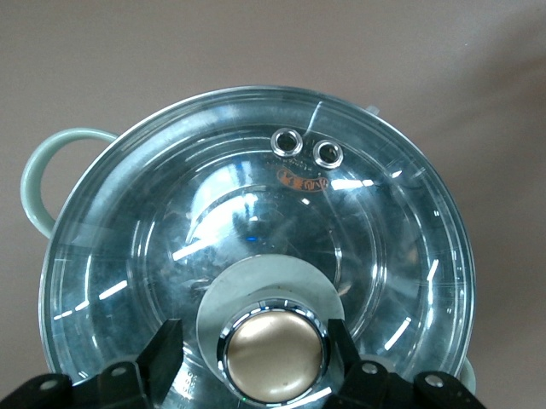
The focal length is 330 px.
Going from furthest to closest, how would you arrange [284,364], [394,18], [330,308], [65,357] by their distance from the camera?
[394,18]
[65,357]
[330,308]
[284,364]

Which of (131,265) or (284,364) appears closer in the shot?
(284,364)

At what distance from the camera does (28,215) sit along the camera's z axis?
0.19m

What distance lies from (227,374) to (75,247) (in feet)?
0.36

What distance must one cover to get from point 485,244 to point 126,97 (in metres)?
0.38

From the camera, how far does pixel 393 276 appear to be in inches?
8.04

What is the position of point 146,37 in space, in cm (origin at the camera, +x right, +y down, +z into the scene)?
(-11.8, -15.6, 29.9)

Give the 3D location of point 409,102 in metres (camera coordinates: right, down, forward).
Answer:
(0.131, -0.104, 0.322)

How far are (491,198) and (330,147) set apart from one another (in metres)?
0.25

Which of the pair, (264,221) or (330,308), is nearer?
(330,308)

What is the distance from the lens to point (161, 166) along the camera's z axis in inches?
7.03

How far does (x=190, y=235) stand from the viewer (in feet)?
0.64

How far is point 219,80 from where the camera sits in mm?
307

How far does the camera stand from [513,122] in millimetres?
332

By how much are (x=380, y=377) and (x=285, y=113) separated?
127 millimetres

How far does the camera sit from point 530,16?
1.065 ft

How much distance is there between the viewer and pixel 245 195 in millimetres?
192

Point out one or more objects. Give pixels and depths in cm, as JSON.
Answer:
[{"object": "domed lid", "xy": [256, 204], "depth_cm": 19.4}, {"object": "smooth gold-toned round knob", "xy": [273, 358], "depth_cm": 12.8}]
